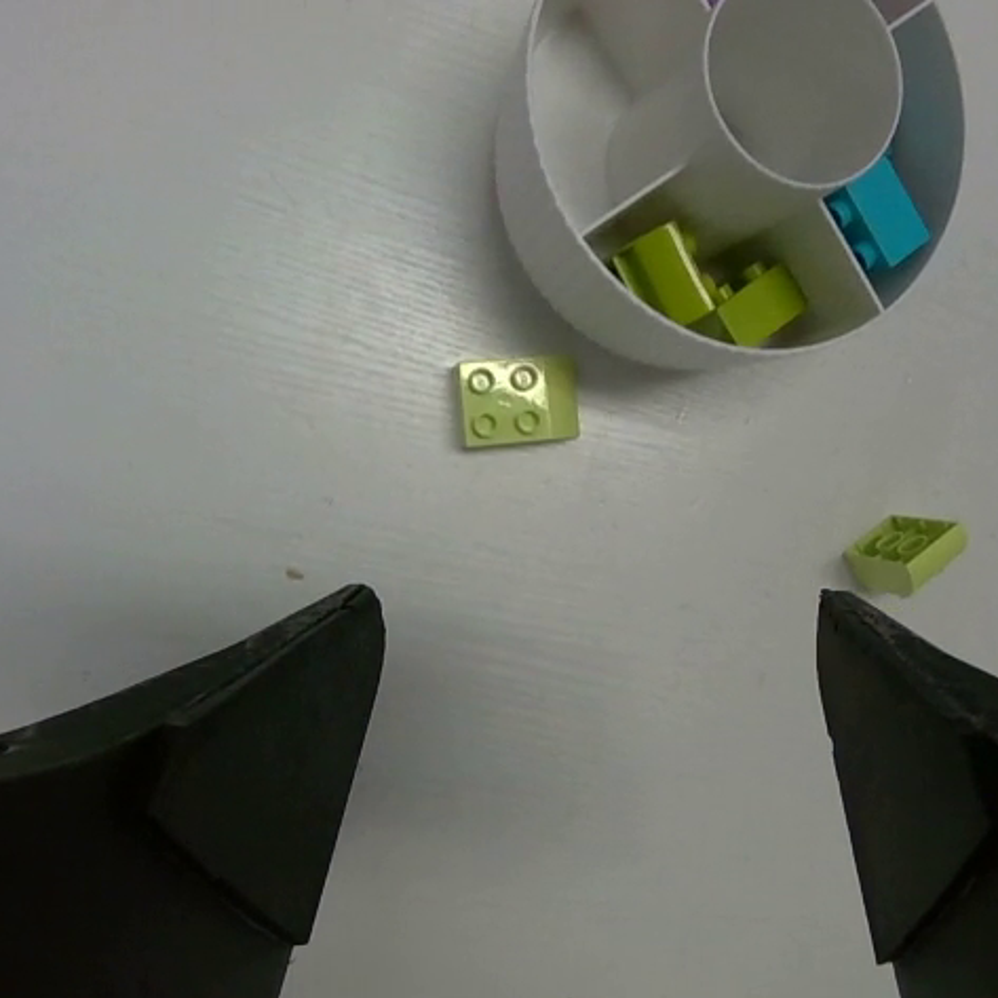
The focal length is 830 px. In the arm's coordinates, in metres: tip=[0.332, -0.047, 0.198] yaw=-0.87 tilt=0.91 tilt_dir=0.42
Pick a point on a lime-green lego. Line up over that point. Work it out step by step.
Lime-green lego: at (517, 401)
Going straight down, the gripper lands at: (455, 547)
Error right in the image ≈ 0.020 m
Error up in the image ≈ 0.055 m
Image right, in the arm's axes = (cos(yaw), sin(yaw)) = (cos(-0.87), sin(-0.87)) = (0.645, -0.764)
Image up, in the arm's axes = (-sin(yaw), cos(yaw)) = (0.764, 0.645)
Move = error right · image right + error up · image up = 0.020 · (0.645, -0.764) + 0.055 · (0.764, 0.645) = (0.055, 0.020) m
New position = tip + move = (0.332, -0.047) + (0.055, 0.020) = (0.387, -0.027) m
Length of the move = √(0.055² + 0.020²) = 0.059 m
Lined up before the move (within 0.02 m)? 0.059 ≥ 0.02, so no
